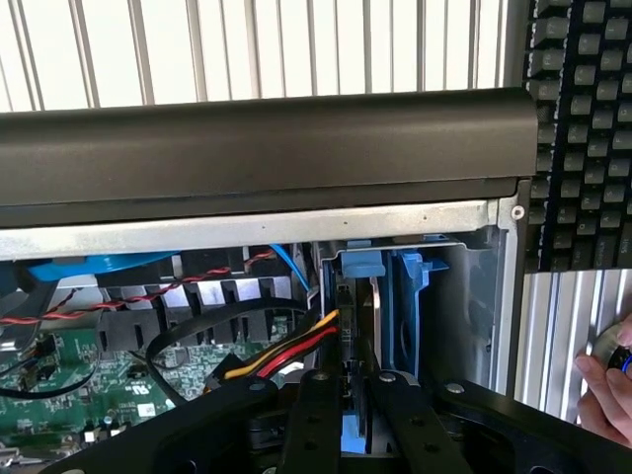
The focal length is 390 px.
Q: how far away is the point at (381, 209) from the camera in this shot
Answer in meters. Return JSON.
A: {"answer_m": 0.135}
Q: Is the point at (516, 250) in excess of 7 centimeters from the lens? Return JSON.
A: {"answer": true}
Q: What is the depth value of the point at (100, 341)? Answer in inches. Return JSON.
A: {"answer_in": 8.8}
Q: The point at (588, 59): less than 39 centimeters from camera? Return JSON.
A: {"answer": true}
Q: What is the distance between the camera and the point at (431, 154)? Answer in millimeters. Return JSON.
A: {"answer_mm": 131}
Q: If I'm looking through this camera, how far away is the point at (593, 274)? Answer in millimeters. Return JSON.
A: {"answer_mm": 337}
